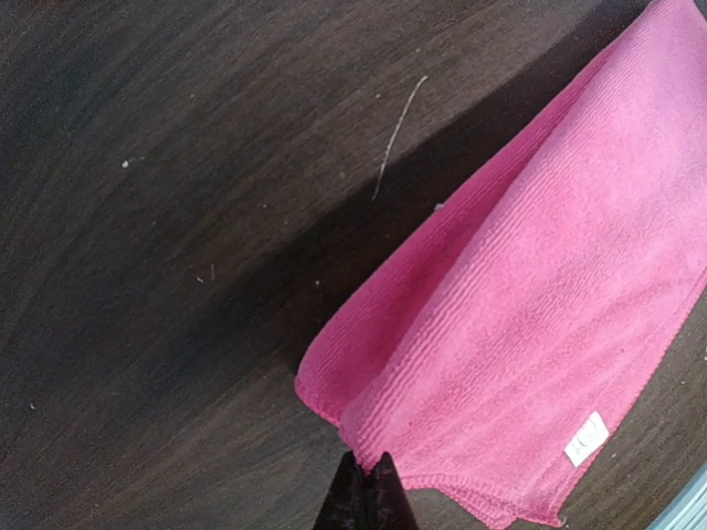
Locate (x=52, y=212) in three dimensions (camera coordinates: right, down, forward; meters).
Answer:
(-0.132, -0.027, 0.119)

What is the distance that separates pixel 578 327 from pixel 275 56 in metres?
0.163

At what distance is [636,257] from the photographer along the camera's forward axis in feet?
0.453

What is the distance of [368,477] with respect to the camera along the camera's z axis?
3.16 inches

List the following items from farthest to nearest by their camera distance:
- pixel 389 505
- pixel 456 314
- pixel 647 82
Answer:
pixel 647 82
pixel 456 314
pixel 389 505

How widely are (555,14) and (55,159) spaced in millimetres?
239

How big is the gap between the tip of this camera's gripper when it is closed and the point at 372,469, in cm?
1.1

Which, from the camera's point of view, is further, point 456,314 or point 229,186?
point 229,186

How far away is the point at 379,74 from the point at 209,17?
0.075 m

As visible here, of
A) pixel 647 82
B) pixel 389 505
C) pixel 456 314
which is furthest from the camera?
pixel 647 82

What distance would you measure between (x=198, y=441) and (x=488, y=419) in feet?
0.400

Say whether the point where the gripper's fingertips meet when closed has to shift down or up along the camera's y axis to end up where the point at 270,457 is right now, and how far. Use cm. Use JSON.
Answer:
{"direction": "down", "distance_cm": 2.5}

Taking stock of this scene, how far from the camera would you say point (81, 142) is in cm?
11.7

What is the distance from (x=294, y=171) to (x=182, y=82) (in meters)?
0.060

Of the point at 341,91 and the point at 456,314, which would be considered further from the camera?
the point at 341,91

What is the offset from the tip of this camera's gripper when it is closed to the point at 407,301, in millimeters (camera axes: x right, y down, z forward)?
(14, -44, 35)

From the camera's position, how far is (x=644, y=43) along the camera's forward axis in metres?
0.125

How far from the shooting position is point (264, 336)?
137 mm

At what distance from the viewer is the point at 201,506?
144mm

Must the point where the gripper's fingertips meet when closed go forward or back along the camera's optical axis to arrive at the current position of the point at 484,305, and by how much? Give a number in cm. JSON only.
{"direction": "forward", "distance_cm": 2.2}

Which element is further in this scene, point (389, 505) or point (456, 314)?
point (456, 314)

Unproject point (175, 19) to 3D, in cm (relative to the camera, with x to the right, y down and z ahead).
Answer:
(-7.8, -10.7, 11.5)

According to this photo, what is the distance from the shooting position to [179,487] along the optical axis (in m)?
0.141

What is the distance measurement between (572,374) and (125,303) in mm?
190

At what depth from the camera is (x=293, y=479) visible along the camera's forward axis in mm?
147

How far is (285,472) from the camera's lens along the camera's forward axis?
0.478ft

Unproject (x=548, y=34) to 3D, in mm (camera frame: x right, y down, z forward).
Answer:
(88, -114, 135)
